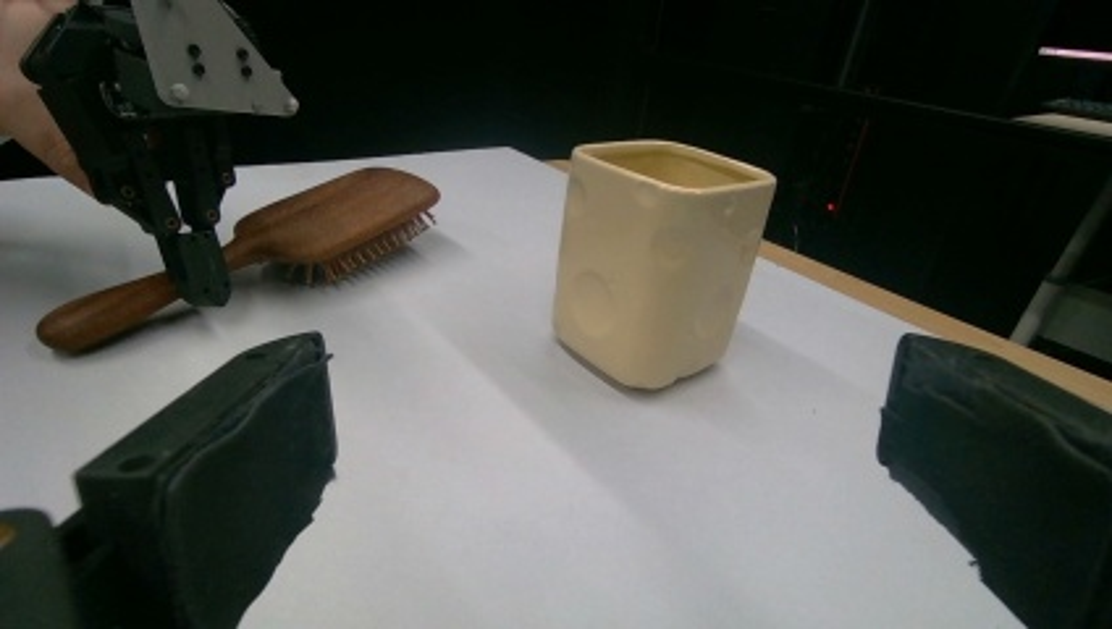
the cream cup at column 656, row 255 distance from the hairbrush at column 342, row 213 - 21.8 centimetres
the cream cup measured width - 9.6 centimetres
longest extent of the cream cup - 13.7 centimetres
the cream cup depth estimate - 25.2 centimetres
lens-to-hairbrush distance - 36.5 centimetres
